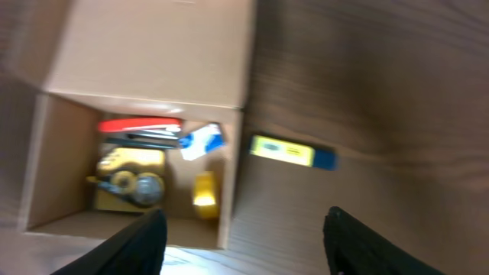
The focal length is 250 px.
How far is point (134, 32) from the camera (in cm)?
25.4
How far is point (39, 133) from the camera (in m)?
0.23
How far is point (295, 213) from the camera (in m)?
0.33
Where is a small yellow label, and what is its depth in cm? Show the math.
Pixel: (270, 148)
Edges: (252, 144), (312, 157)
Apparent span = √((312 - 252)² + (157 - 144)²) = 61 px
Real span ≈ 8.0 cm
Depth = focal length · real span / apparent span = 250 · 8.0 / 61 = 32.8 cm
